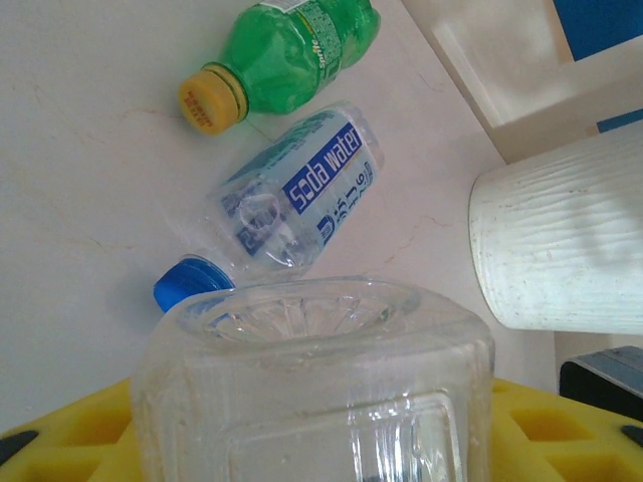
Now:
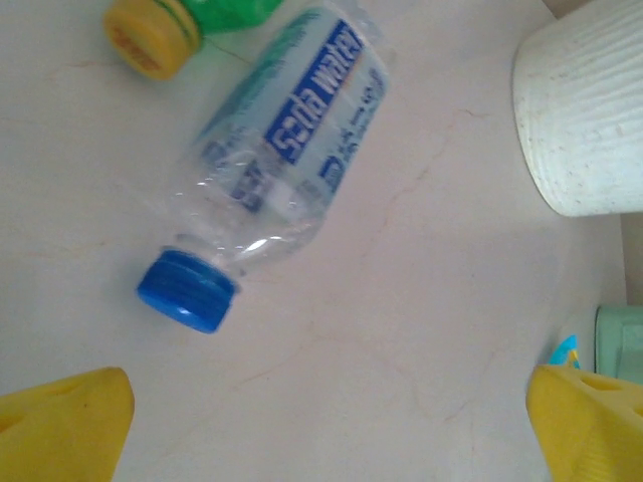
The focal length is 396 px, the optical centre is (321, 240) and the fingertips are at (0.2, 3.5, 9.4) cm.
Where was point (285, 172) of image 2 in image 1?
[293, 218]
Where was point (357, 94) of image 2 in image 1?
[353, 176]
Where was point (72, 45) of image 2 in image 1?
[148, 97]
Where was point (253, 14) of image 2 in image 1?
[285, 105]
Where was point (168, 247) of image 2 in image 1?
[190, 255]
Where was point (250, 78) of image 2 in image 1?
[276, 147]
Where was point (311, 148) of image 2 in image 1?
[315, 205]
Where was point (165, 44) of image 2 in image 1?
[222, 110]
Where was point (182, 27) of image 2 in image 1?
[237, 102]
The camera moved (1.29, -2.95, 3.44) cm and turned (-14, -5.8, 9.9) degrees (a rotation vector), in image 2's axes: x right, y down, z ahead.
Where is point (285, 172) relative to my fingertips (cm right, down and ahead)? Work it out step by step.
In image 1: (293, 218)
Lens distortion: small
With the camera's turn undone = (293, 218) rotated by (14, 5.8, -9.9) degrees = (321, 120)
Disparity in y = 120 − 172 = -52 px
Pixels from centre = 120 − 240 = -120 px
Depth = (focal length × move down − pixels from centre × move ahead) / disparity = (396 × (-2.95) − (-120) × 3.44) / (-52) = (-1168.2 − (-412.8)) / (-52) = -755.4 / (-52) = 14.5 cm
Right of the camera = (x − centre x) × depth / focal length = (285 − 321) × 14.5 / 396 = -1.3 cm
Down from the camera = (y − centre y) × depth / focal length = (172 − 240) × 14.5 / 396 = -2.5 cm
Offset = (right, down, depth) − fingertips = (-1.3, -2.5, 14.5) − (0.2, 3.5, 9.4) = (-1.5, -6.0, 5.1) cm
Would the fingertips close on that exact spot? no
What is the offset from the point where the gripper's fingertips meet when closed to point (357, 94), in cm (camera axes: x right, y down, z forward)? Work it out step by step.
In image 1: (353, 176)
Lens distortion: small
With the camera's turn undone = (353, 176) rotated by (14, 5.8, -9.9) degrees = (376, 61)
Disparity in y = 61 − 94 = -33 px
Pixels from centre = 61 − 240 = -179 px
Depth = (focal length × move down − pixels from centre × move ahead) / disparity = (396 × (-2.95) − (-179) × 3.44) / (-33) = (-1168.2 − (-615.76)) / (-33) = -552.44 / (-33) = 16.7 cm
Right of the camera = (x − centre x) × depth / focal length = (357 − 321) × 16.7 / 396 = 1.5 cm
Down from the camera = (y − centre y) × depth / focal length = (94 − 240) × 16.7 / 396 = -6.2 cm
Offset = (right, down, depth) − fingertips = (1.5, -6.2, 16.7) − (0.2, 3.5, 9.4) = (1.3, -9.7, 7.3) cm
Would the fingertips close on that exact spot? no
